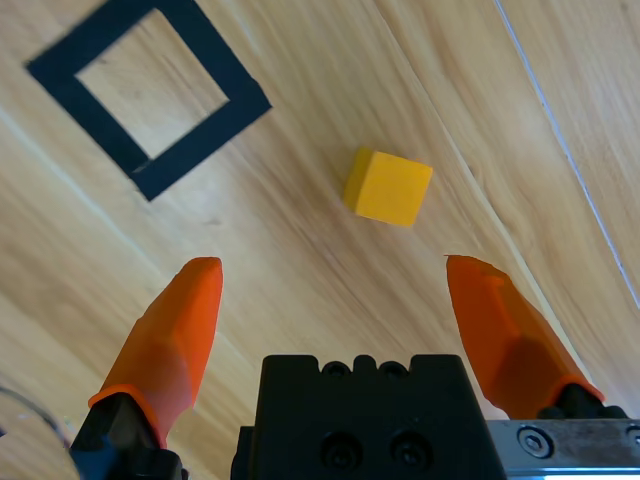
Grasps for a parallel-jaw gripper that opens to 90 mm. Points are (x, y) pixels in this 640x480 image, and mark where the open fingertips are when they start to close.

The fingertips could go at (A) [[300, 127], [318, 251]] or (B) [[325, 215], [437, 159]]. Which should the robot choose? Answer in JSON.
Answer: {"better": "B", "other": "misses"}

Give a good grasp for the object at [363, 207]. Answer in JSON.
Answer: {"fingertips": [[347, 130], [408, 230]]}

